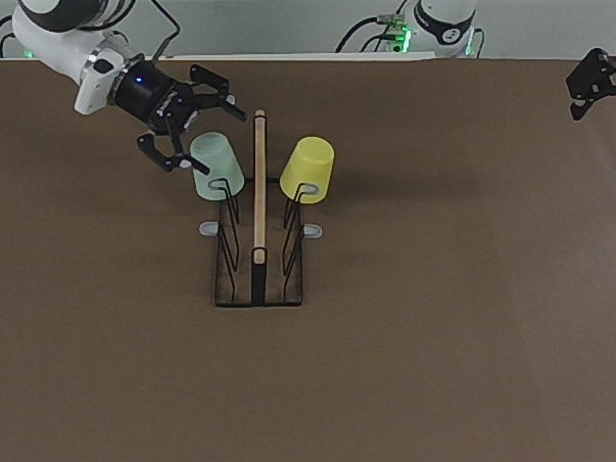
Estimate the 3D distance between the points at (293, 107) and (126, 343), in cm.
52.7
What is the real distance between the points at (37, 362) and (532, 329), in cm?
71.9
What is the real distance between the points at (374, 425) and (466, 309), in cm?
23.2
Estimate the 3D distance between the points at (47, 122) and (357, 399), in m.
0.71
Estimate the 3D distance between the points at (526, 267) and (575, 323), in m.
0.10
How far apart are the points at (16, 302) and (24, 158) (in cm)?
27.1
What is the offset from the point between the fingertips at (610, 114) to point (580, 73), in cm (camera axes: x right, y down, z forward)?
-6.8, -4.1, -6.1
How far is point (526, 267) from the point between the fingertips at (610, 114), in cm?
30.2
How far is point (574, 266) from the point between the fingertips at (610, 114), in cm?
31.1
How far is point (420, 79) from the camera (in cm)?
122.2
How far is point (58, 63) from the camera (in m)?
0.86
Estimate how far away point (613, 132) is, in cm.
115.5
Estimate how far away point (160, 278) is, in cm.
96.5
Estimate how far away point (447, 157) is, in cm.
111.1
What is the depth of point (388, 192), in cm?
107.1
